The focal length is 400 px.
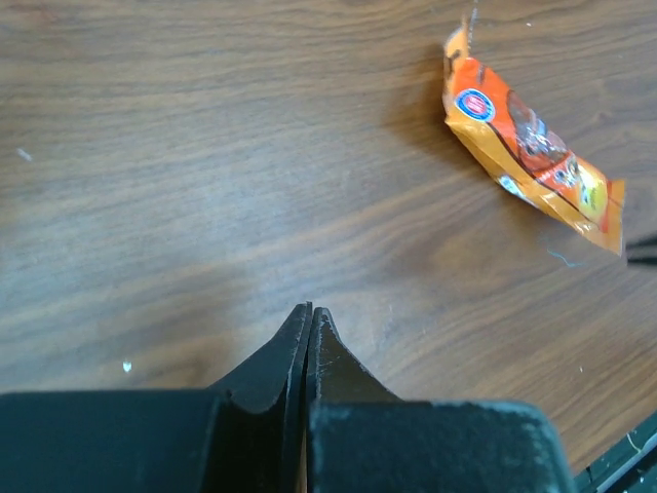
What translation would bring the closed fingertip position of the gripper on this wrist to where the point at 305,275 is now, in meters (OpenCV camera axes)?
(-0.008, -0.010, 0.071)

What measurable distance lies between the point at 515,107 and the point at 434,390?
0.187m

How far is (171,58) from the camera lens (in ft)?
0.650

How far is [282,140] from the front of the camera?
0.718ft

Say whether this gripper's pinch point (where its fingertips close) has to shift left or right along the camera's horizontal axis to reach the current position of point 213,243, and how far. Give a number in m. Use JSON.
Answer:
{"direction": "left", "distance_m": 0.053}

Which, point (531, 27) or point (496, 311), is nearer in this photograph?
point (496, 311)

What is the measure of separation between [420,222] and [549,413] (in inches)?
6.83

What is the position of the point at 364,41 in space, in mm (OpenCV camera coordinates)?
(18, -128, 244)

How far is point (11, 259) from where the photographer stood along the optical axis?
16.8 cm

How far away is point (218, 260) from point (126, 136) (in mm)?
73

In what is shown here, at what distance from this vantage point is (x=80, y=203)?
0.587 ft

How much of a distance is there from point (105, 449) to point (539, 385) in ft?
1.030

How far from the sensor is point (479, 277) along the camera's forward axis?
268mm

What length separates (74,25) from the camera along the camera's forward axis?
0.597 ft

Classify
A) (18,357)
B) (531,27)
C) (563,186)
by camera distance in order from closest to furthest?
(18,357)
(563,186)
(531,27)

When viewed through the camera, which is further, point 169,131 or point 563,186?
point 563,186

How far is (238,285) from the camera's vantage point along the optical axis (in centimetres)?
20.5

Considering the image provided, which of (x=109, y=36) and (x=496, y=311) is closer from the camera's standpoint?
(x=109, y=36)

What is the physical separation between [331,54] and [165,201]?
0.419ft

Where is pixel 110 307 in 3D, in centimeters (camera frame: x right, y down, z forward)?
(-10.3, 2.6, 18.1)

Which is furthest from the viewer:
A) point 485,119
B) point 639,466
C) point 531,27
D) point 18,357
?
point 639,466

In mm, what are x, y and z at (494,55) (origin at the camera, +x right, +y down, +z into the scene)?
(115, -140, 287)

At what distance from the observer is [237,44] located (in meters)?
0.212

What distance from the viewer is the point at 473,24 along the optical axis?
281mm

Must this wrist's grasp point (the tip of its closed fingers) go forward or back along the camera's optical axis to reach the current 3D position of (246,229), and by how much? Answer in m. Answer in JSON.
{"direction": "forward", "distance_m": 0.060}

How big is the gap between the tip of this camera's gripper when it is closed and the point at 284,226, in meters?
0.080
